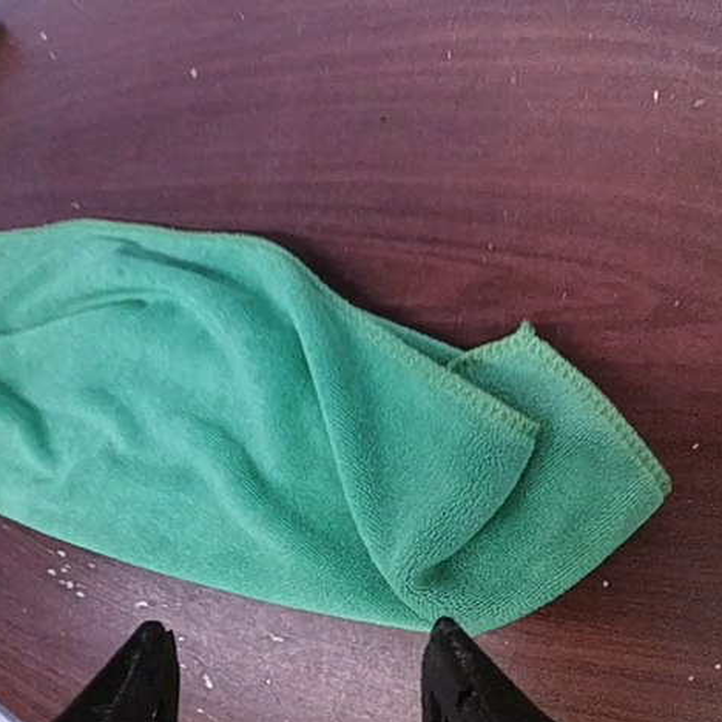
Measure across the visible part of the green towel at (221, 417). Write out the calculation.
Actual size ≈ 14.5 cm
Edges: (170, 574), (277, 247)
Apparent size = √((277 − 170)² + (574 − 247)²) = 344 px
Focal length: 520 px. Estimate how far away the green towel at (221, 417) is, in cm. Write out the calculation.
Distance = focal length × actual size ÷ apparent size = 520 × 14.5 ÷ 344 = 21.9 cm
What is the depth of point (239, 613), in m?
0.201
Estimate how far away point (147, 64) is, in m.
0.317
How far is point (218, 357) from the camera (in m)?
0.220
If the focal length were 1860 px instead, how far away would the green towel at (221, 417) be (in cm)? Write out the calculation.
Distance = focal length × actual size ÷ apparent size = 1860 × 14.5 ÷ 344 = 78.4 cm
